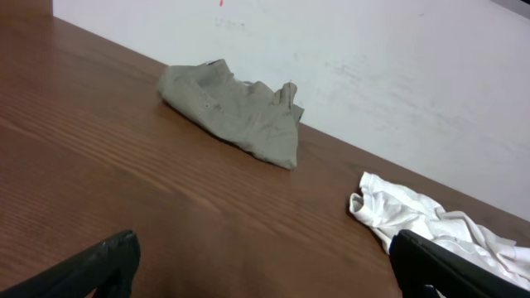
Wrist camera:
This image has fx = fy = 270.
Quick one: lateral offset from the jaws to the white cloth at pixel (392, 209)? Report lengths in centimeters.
19.8cm to the right.
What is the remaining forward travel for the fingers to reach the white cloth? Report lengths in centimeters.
26.6cm.
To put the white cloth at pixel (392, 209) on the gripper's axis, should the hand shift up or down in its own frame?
Down.
